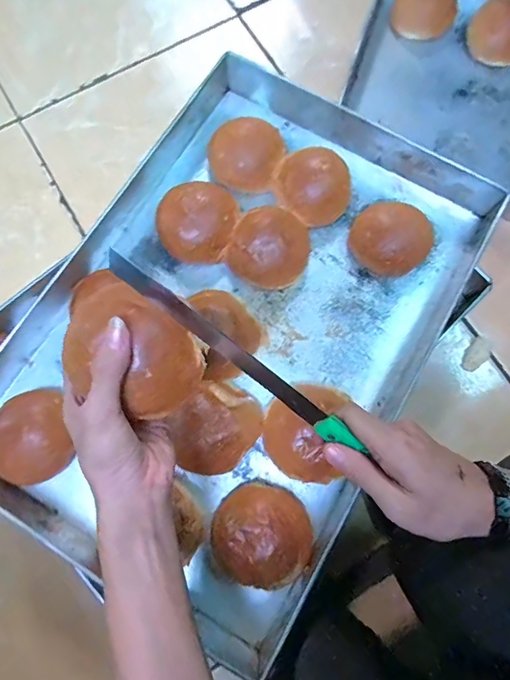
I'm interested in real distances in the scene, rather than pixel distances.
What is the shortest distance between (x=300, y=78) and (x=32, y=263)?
0.52 meters

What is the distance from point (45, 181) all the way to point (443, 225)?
574 mm

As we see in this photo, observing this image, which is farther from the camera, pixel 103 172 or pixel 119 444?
pixel 103 172

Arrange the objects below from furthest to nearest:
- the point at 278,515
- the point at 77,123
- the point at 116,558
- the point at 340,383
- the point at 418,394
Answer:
the point at 77,123 > the point at 418,394 > the point at 340,383 > the point at 278,515 > the point at 116,558

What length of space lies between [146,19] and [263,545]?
2.689ft

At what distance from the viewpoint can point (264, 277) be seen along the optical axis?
0.52 m

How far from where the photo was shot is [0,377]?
499 millimetres

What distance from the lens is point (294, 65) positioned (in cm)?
71.2

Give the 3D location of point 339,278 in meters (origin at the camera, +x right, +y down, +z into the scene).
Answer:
(0.109, -0.079, 0.550)

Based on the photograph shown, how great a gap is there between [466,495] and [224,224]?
0.39m

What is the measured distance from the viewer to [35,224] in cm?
62.4

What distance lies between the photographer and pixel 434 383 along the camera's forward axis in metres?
0.59

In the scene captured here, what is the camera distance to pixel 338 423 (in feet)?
1.06

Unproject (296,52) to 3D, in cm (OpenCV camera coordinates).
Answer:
(6.9, -48.0, 71.4)

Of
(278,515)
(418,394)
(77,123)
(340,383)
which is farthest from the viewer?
(77,123)

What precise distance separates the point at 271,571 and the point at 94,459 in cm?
24.8

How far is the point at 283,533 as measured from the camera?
0.43m

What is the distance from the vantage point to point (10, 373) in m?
0.51

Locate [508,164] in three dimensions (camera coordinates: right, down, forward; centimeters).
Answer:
(38.8, -26.9, 65.5)

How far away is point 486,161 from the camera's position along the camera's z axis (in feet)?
2.16

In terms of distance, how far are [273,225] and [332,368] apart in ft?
0.61

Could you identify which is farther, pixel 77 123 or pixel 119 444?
pixel 77 123
